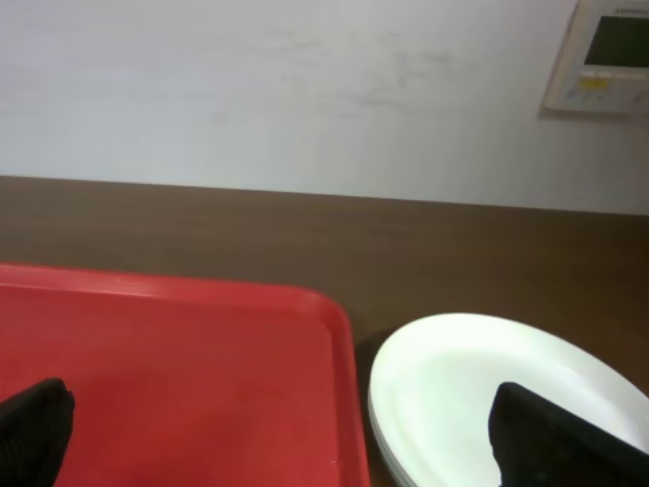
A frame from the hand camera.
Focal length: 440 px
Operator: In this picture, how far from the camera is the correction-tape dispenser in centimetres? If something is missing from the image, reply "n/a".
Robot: n/a
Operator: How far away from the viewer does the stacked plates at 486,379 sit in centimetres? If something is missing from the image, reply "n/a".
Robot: 33.9 cm
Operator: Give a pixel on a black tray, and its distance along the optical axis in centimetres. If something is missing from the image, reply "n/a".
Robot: n/a
